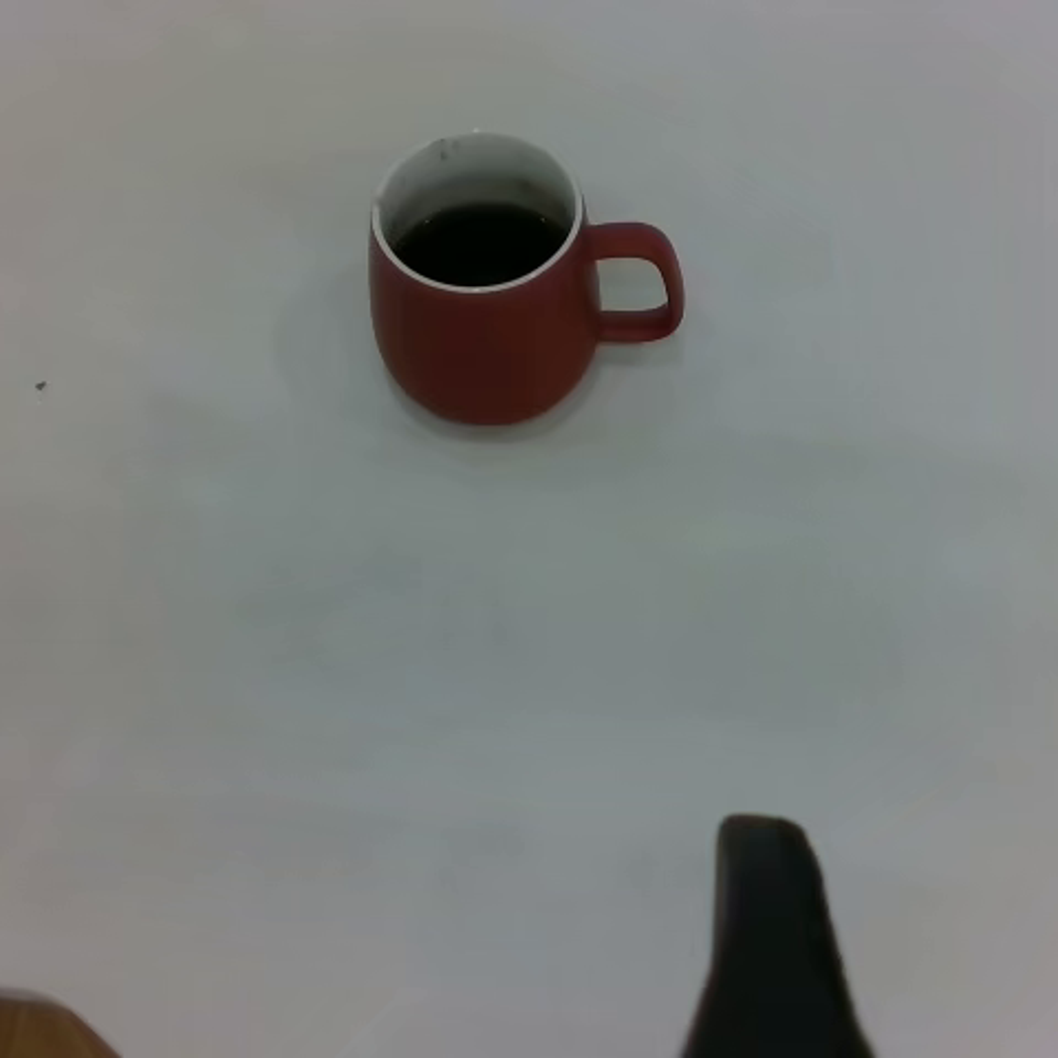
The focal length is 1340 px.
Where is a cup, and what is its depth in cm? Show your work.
Pixel: (481, 329)
Endpoints: (430, 146), (576, 383)
Span in pixels = √((576 - 430)² + (383 - 146)²) = 278 px
Real span ≈ 11.0 cm
Distance from the camera = focal length × real span / span in pixels = 1340 × 11.0 / 278 = 53.0 cm
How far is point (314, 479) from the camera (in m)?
0.56
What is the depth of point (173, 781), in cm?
49.4
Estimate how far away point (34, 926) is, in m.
0.47
